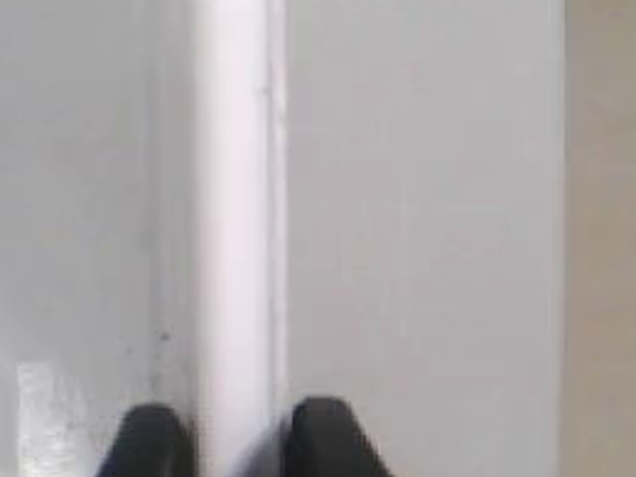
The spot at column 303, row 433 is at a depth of 4 inches.
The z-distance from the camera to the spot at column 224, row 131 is 4 inches.
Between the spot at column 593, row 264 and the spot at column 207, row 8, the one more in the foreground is the spot at column 207, row 8.
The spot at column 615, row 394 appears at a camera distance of 11 inches.
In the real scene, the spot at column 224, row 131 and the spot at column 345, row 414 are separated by 1 inch, point to point.
